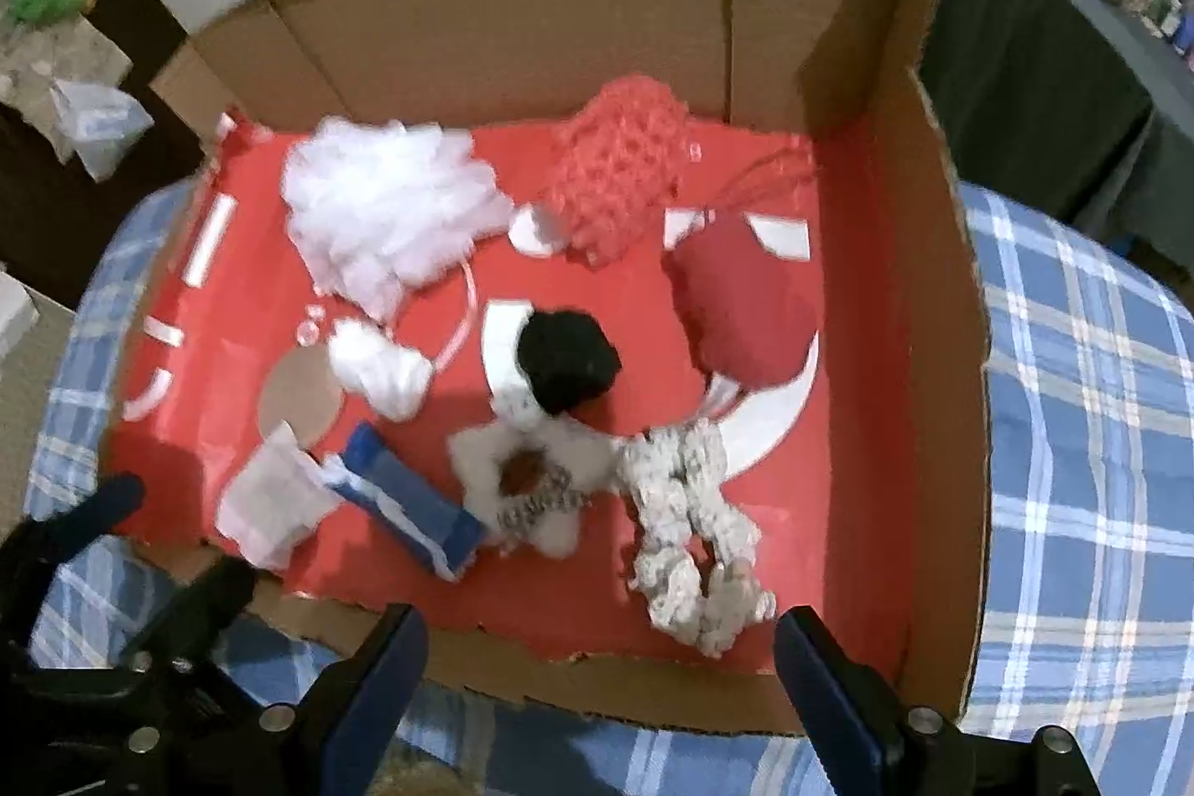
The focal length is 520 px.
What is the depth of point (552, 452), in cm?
18.4
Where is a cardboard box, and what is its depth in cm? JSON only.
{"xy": [743, 65], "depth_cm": 17.6}
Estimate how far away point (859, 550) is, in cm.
16.6
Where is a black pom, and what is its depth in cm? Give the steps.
Pixel: (570, 363)
Edges: (544, 311), (588, 400)
Size in pixels = √((588 - 544)² + (400 - 311)²) = 99 px
Physical size ≈ 3.5 cm
Depth = focal length · physical size / size in pixels = 520 · 3.5 / 99 = 18.4 cm
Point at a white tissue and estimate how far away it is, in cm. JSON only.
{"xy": [389, 205], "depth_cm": 16.6}
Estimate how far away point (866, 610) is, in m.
0.158
